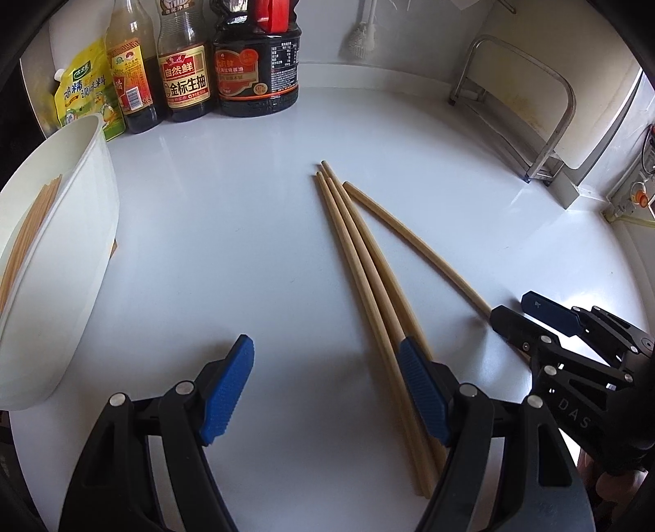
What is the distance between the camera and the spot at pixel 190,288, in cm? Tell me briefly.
The z-distance from the camera to the spot at pixel 190,288 is 14 cm.
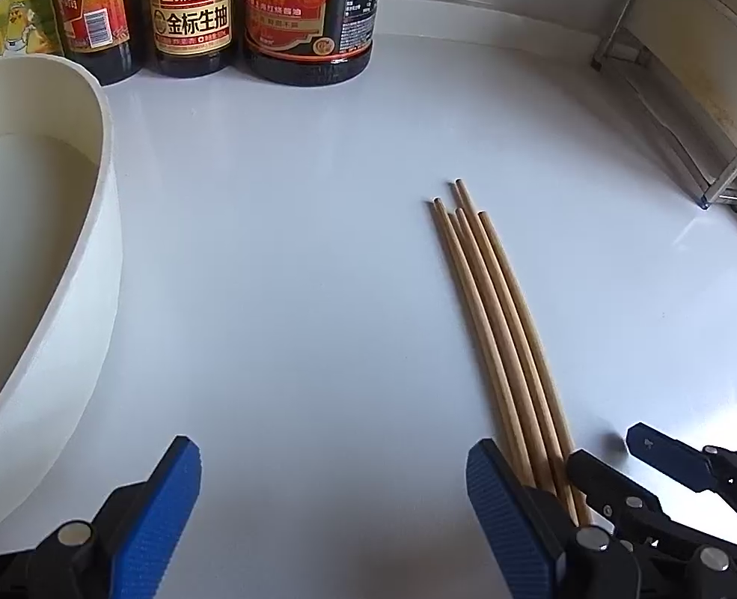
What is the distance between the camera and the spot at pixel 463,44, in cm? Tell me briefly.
The z-distance from the camera to the spot at pixel 463,44 is 40 cm.
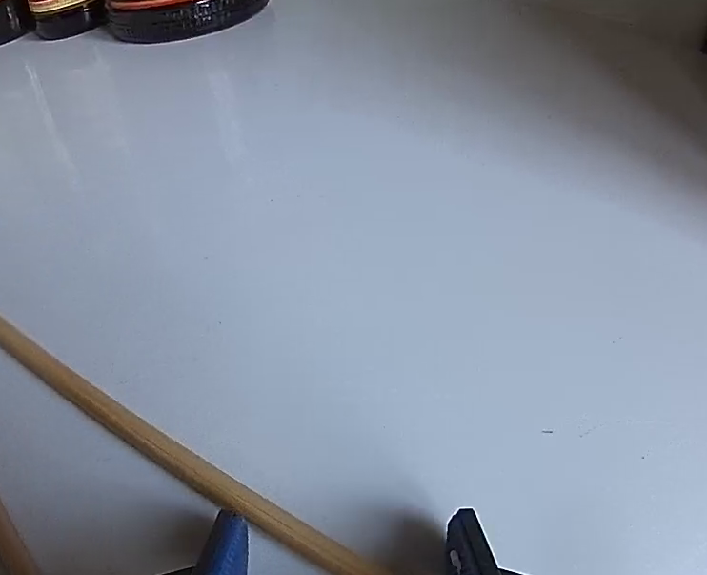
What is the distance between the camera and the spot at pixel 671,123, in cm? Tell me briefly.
The z-distance from the camera to the spot at pixel 671,123 is 25 cm.
